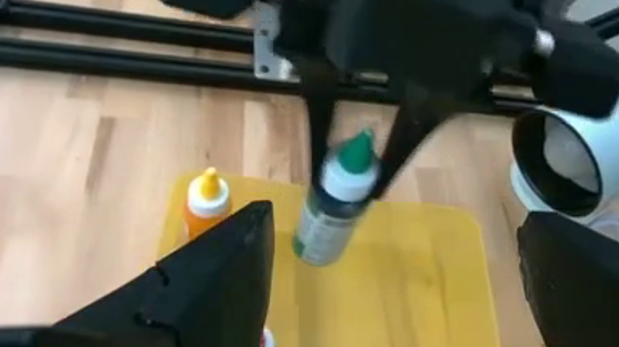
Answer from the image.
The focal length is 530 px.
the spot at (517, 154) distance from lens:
50.2 cm
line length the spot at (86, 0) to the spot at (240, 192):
28.1 cm
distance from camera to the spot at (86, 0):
56.4 cm
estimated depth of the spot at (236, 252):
8.2 cm
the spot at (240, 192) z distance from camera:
47.7 cm
